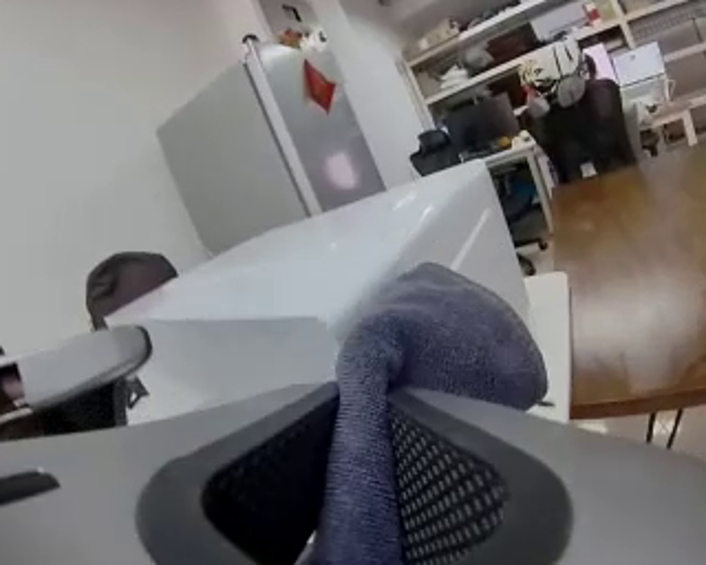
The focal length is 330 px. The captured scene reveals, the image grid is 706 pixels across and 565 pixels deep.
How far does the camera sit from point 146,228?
108.4 centimetres

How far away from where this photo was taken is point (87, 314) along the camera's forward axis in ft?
3.010

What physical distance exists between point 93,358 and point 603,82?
1.799 meters

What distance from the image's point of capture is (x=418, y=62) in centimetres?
271.0

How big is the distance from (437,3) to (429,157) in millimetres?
2183

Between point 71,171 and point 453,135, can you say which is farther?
point 453,135

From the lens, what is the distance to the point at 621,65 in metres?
1.576

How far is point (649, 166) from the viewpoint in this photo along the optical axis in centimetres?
80.0

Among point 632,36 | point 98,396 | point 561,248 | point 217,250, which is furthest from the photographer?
point 632,36

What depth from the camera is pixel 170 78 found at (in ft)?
3.775

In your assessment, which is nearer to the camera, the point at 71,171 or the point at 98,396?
the point at 98,396

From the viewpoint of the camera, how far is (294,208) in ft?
3.051

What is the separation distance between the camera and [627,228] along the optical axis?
58.4cm

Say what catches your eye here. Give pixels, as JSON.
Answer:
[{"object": "cloth", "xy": [440, 338]}]

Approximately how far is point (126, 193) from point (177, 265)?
32.1 centimetres

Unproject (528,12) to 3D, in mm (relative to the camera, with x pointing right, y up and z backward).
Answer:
(1568, 2308, -2078)

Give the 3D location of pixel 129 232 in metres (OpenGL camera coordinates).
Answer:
(-0.782, 0.143, -1.035)

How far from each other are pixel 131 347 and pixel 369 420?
140mm
